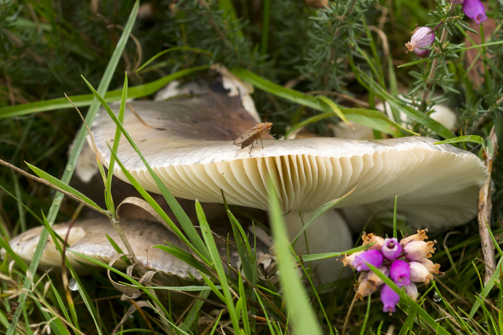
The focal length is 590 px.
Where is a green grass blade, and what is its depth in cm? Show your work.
Location: (160, 185)
Endpoints: (82, 76), (207, 258)
Size in the image = √((207 - 82)² + (258 - 76)²) = 221 px
True size ≈ 4.9 cm
Depth = focal length × true size / size in the image = 590 × 4.9 / 221 = 13.1 cm
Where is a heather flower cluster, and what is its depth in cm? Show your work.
Location: (394, 266)
Endpoints: (359, 275), (434, 251)
Size in the image = √((434 - 359)² + (275 - 251)²) = 79 px
True size ≈ 1.6 cm
Depth = focal length × true size / size in the image = 590 × 1.6 / 79 = 11.9 cm
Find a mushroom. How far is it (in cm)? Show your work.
Location: (290, 167)
Endpoints: (91, 131), (474, 197)
Size in the image = √((474 - 91)² + (197 - 131)²) = 389 px
True size ≈ 9.2 cm
Depth = focal length × true size / size in the image = 590 × 9.2 / 389 = 14.0 cm
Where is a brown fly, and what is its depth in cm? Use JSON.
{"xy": [253, 135], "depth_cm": 12.7}
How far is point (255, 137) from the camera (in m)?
0.128
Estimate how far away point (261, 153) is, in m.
0.123
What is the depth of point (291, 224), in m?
0.166
